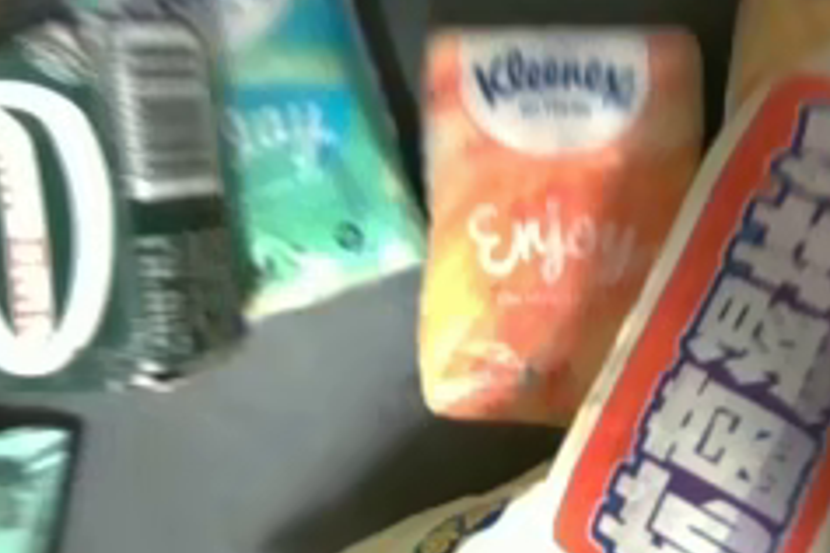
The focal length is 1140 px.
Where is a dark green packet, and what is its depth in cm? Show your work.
Pixel: (89, 250)
Edges: (51, 22), (107, 385)
Apparent span = sqrt((107 - 51)^2 + (385 - 22)^2) = 367 px
Actual span ≈ 6.2 cm
Distance = focal length * actual span / apparent span = 1140 * 6.2 / 367 = 19.3 cm
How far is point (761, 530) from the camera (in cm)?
16.2
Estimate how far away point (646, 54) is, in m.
0.208
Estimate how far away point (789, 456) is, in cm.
16.5
